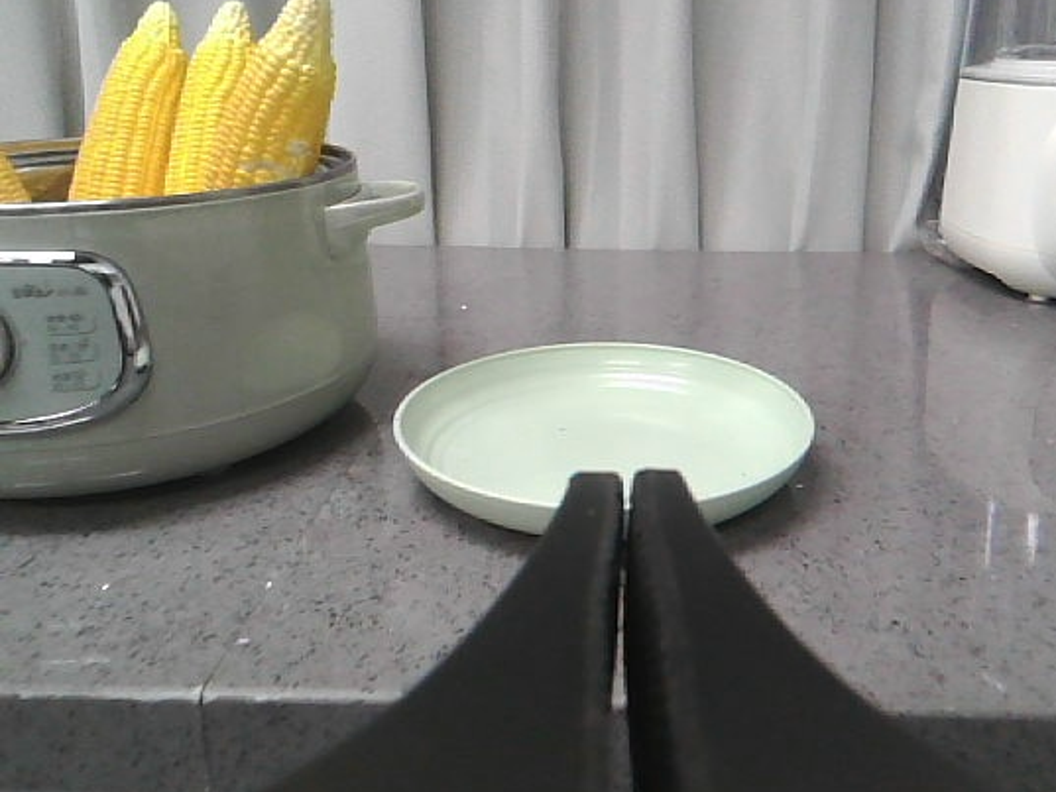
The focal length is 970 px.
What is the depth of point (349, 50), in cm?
87.4
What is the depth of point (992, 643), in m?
0.345
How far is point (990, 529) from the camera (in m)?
0.419
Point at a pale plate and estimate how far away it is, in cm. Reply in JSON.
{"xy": [496, 433], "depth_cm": 48.6}
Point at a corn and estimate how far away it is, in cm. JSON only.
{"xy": [124, 148], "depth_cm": 53.2}
